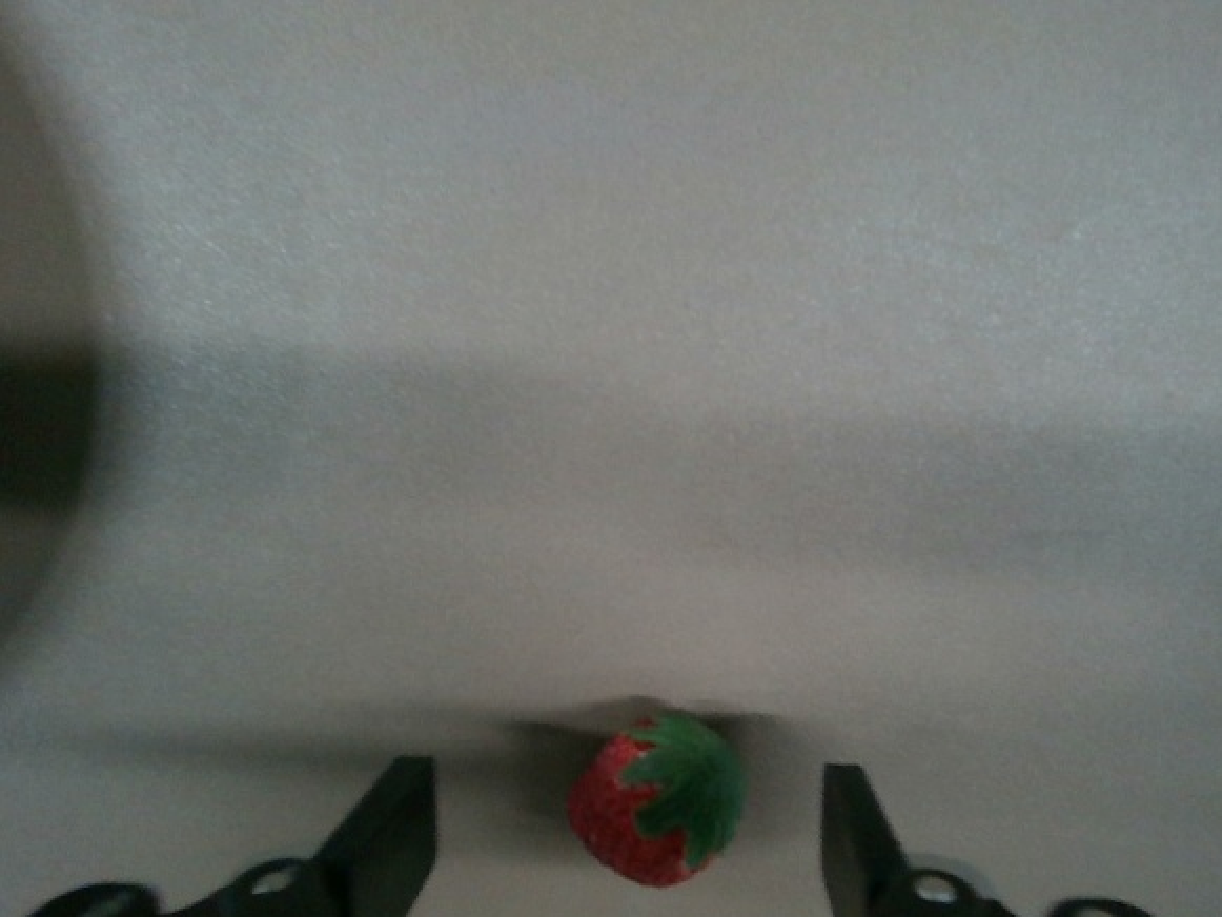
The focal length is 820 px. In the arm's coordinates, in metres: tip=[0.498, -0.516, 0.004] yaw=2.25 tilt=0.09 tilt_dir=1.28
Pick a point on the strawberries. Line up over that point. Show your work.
Strawberries: at (657, 798)
Going straight down, the gripper lands at: (628, 822)
Gap right in the picture ≈ 0.006 m
Gap up in the picture ≈ 0.014 m
Picture right, in the arm's axes = (cos(yaw), sin(yaw)) = (cos(2.25), sin(2.25)) = (-0.628, 0.778)
Picture up, in the arm's axes = (-sin(yaw), cos(yaw)) = (-0.778, -0.628)
Move = gap right × picture right + gap up × picture up = 0.006 × (-0.628, 0.778) + 0.014 × (-0.778, -0.628) = (-0.015, -0.004) m
New position = tip + move = (0.498, -0.516) + (-0.015, -0.004) = (0.483, -0.520) m
Length of the move = √((-0.015)² + (-0.004)²) = 0.016 m
Already lined up (within 0.02 m)? 0.016 < 0.02, so yes
